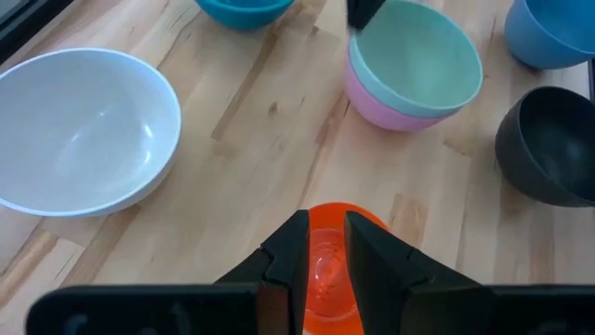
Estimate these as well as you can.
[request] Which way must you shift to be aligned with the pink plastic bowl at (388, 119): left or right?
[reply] Right!
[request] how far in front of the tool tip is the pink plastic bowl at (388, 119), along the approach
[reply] About 224 millimetres, forward only.
